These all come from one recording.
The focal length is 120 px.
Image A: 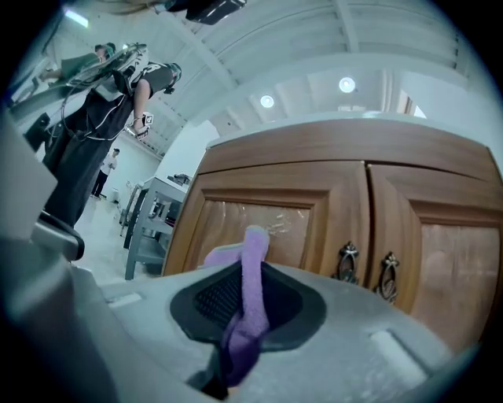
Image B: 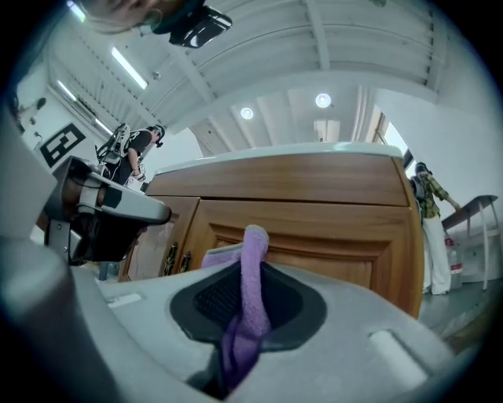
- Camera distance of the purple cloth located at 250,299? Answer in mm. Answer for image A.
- 80 millimetres
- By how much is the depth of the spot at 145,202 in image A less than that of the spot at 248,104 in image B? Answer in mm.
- 3376 millimetres
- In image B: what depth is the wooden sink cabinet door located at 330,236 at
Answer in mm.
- 93 millimetres
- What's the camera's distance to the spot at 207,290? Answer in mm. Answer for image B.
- 61 millimetres
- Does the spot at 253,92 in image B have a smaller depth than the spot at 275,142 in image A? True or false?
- false
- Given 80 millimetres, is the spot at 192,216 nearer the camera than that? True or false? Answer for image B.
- false
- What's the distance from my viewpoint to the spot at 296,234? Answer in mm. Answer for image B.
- 107 millimetres
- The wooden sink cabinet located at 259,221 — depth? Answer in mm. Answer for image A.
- 133 millimetres
